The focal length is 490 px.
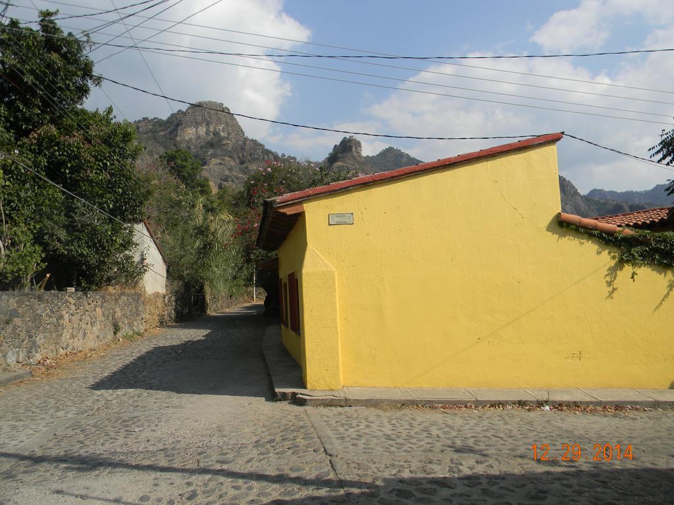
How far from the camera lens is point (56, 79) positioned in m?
15.4

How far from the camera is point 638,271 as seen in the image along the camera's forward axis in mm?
8219

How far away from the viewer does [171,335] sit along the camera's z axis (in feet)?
63.2

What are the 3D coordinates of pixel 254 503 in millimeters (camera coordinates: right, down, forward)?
(-675, 2053, 4000)

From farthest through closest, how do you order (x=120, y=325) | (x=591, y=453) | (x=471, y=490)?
(x=120, y=325) → (x=591, y=453) → (x=471, y=490)

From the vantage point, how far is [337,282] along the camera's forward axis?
793 centimetres

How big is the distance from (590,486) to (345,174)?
2061 cm

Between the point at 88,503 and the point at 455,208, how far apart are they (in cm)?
641

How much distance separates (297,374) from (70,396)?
3961 millimetres

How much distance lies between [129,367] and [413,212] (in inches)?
307

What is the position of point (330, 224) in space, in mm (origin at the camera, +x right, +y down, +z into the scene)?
(-101, -453, 7930)

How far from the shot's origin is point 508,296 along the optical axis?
8102mm

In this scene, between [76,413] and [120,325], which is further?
[120,325]

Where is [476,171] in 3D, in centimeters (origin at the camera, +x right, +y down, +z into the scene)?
(235, -136, 820)

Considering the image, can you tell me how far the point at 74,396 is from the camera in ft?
27.9

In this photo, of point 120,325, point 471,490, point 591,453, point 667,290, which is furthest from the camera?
point 120,325

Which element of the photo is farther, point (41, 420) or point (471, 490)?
point (41, 420)

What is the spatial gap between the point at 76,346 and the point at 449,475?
12416 mm

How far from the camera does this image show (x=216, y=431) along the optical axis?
20.1 feet

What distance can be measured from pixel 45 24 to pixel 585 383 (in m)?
16.9

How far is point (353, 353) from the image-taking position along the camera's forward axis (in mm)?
7879

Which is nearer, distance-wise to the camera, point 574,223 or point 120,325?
point 574,223

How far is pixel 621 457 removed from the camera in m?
5.25
